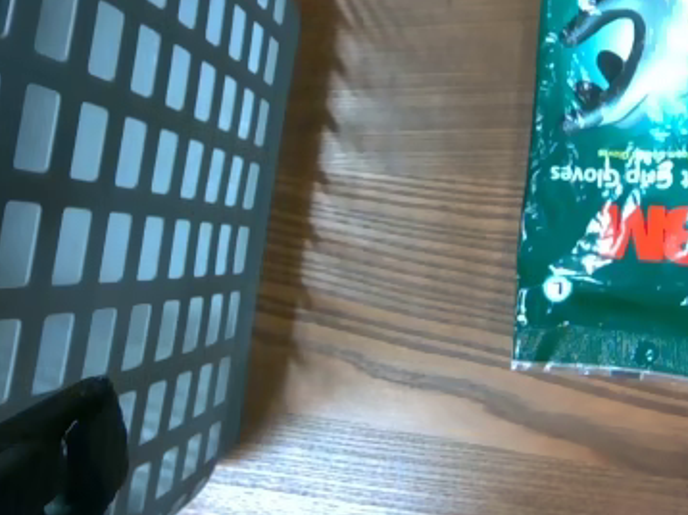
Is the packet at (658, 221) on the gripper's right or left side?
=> right
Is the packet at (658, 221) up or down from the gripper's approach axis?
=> down
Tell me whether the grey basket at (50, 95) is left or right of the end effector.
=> left
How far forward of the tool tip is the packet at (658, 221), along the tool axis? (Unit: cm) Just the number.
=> 22.0
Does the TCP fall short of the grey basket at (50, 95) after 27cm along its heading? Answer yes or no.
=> no
